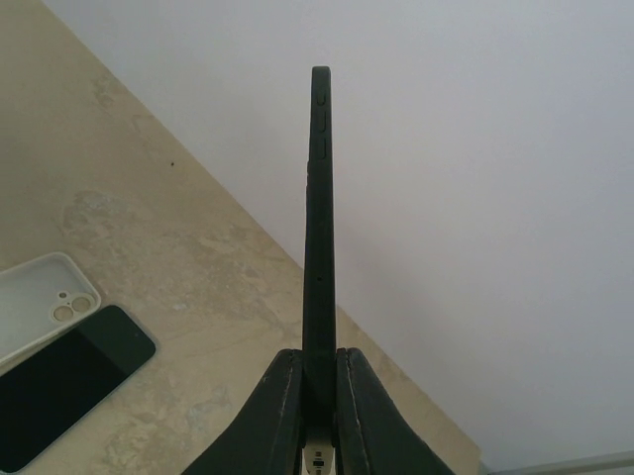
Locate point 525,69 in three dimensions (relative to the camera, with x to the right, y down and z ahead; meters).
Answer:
(0.190, -0.152, 0.351)

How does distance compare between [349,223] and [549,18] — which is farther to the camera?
[349,223]

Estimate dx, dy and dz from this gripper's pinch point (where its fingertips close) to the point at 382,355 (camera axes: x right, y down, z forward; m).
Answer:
(0.100, 0.151, 0.497)

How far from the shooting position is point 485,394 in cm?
55.2

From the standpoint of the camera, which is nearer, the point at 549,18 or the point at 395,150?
the point at 549,18

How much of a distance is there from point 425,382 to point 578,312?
24.7 centimetres

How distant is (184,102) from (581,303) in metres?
0.56

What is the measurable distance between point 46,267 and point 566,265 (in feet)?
1.77

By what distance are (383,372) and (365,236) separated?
8.42 inches

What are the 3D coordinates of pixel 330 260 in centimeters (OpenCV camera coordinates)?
(0.3, 0.6, 9.9)

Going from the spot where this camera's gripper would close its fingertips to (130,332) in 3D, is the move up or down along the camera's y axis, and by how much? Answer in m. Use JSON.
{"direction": "down", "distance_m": 0.065}

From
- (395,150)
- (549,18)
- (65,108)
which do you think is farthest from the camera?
(65,108)

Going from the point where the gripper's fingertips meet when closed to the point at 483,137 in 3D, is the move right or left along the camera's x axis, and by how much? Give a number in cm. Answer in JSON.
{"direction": "right", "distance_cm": 16.9}

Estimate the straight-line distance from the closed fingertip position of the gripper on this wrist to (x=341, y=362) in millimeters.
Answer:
16

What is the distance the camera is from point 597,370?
459mm

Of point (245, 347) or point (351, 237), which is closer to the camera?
point (245, 347)

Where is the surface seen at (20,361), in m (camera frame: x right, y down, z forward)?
(-0.254, 0.108, 0.328)

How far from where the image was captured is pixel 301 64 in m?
0.44

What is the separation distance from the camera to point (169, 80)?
1.769 ft

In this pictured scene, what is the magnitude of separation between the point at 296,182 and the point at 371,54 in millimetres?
189

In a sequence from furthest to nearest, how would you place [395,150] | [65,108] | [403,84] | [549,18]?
1. [65,108]
2. [395,150]
3. [403,84]
4. [549,18]

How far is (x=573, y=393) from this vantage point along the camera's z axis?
1.601 ft

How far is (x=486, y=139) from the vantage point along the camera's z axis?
394mm

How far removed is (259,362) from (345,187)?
0.24 metres

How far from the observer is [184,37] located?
0.50 m

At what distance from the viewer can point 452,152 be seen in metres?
0.41

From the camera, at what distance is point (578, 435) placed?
20.29 inches
